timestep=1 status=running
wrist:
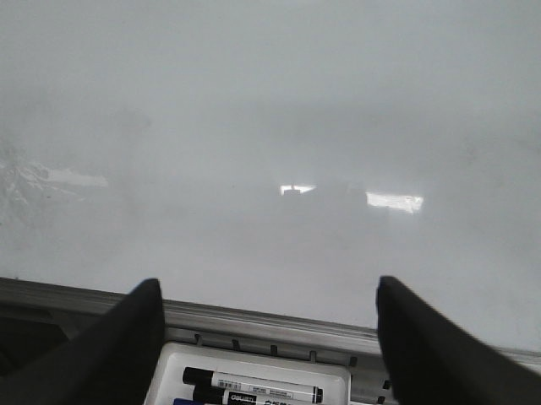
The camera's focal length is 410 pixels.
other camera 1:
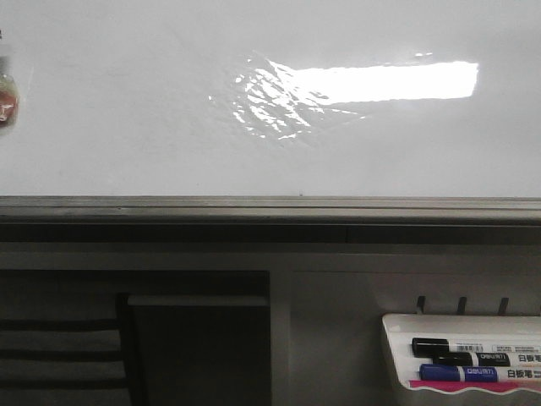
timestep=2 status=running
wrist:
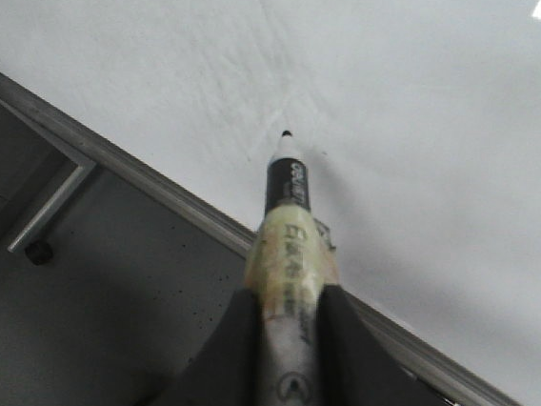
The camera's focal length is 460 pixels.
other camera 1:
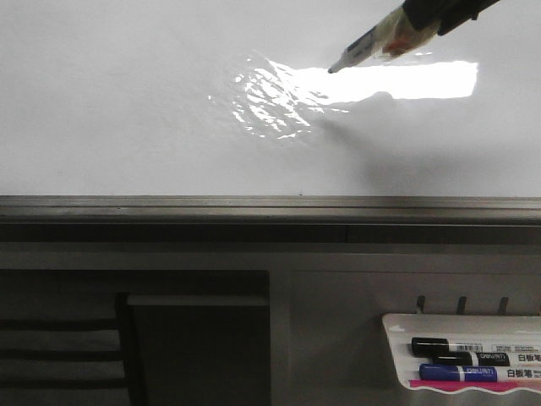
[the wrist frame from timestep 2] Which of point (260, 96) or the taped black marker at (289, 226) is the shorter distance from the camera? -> The taped black marker at (289, 226)
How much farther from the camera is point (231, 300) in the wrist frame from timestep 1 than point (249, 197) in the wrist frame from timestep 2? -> 42 millimeters
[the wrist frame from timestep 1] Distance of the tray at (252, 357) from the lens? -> 429 millimeters
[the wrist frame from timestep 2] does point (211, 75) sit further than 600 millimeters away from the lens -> No
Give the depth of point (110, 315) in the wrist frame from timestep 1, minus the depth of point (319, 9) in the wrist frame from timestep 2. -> -108 millimeters
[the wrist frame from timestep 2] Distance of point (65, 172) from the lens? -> 1368 millimeters
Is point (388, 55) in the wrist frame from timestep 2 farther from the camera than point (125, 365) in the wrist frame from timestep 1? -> Yes
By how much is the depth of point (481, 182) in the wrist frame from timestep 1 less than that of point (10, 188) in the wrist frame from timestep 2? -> 1039 millimeters
